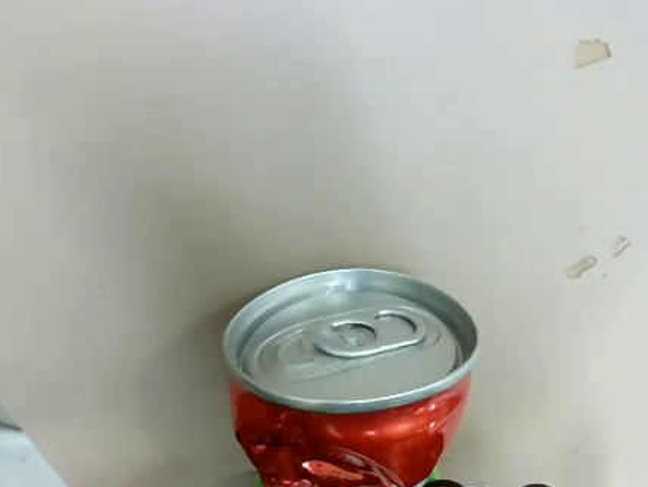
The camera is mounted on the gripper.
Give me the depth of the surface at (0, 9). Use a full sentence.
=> From where the picture was taken, the surface at (0, 9) is about 10.4 centimeters away.
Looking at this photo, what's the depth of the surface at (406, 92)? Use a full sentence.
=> The depth of the surface at (406, 92) is 12.4 centimeters.
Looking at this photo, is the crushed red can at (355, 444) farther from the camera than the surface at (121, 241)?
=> No
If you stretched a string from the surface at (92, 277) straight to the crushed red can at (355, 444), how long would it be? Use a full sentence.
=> Going straight from the surface at (92, 277) to the crushed red can at (355, 444) covers 7.6 centimeters.
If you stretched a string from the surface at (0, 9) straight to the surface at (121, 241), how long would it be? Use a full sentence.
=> Measured in 3D, the distance from the surface at (0, 9) to the surface at (121, 241) is 6.5 centimeters.
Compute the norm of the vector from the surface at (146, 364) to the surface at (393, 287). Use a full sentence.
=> The surface at (393, 287) lies at a distance from the surface at (146, 364) of about 6.8 centimeters.
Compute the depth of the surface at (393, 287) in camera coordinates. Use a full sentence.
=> The distance between the camera and the surface at (393, 287) comes out to 13.3 centimeters.
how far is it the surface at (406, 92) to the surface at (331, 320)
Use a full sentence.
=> The surface at (406, 92) and the surface at (331, 320) sit about 5.6 centimeters from each other.
